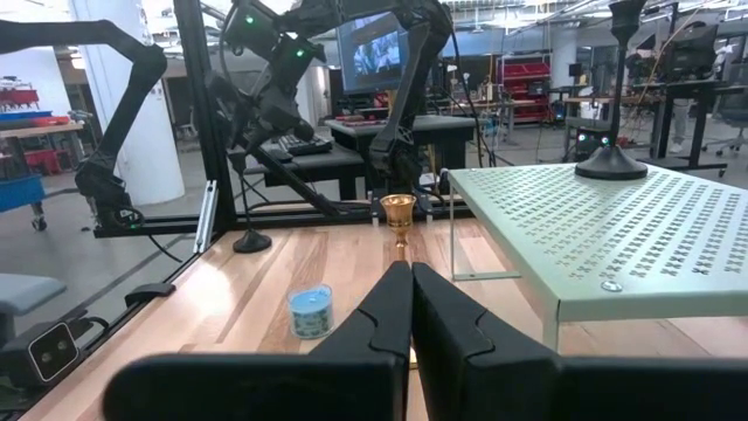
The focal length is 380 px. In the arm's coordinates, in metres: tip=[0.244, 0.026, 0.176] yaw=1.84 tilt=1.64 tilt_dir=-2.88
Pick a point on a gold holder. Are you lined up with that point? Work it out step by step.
Gold holder: at (399, 215)
Spot straight below the gripper: (416, 411)
Gap right in the picture ≈ 0.007 m, after correcting for the viewing angle (in raw pixels, the point is left of the landing spot)
Gap up in the picture ≈ 0.218 m
Picture right, in the arm's axes = (cos(yaw), sin(yaw)) = (cos(1.84), sin(1.84)) = (-0.266, 0.964)
Picture up, in the arm's axes = (-sin(yaw), cos(yaw)) = (-0.964, -0.266)
Move = gap right × picture right + gap up × picture up = 0.007 × (-0.266, 0.964) + 0.218 × (-0.964, -0.266) = (-0.212, -0.051) m
Goal = tip + move = (0.244, 0.026) + (-0.212, -0.051) = (0.032, -0.025) m
Length of the move = √((-0.212)² + (-0.051)²) = 0.218 m
Lined up (within 0.02 m)? 0.218 ≥ 0.02, so no
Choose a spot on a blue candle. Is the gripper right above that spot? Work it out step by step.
Blue candle: at (310, 311)
Spot straight below the gripper: (416, 411)
Gap right in the picture ≈ -0.089 m
Gap up in the picture ≈ 0.255 m
Picture right, in the arm's axes = (cos(yaw), sin(yaw)) = (cos(1.84), sin(1.84)) = (-0.266, 0.964)
Picture up, in the arm's axes = (-sin(yaw), cos(yaw)) = (-0.964, -0.266)
Move = gap right × picture right + gap up × picture up = -0.089 × (-0.266, 0.964) + 0.255 × (-0.964, -0.266) = (-0.222, -0.154) m
Goal = tip + move = (0.244, 0.026) + (-0.222, -0.154) = (0.022, -0.128) m
Length of the move = √((-0.222)² + (-0.154)²) = 0.270 m
Lined up (within 0.02 m)? 0.270 ≥ 0.02, so no
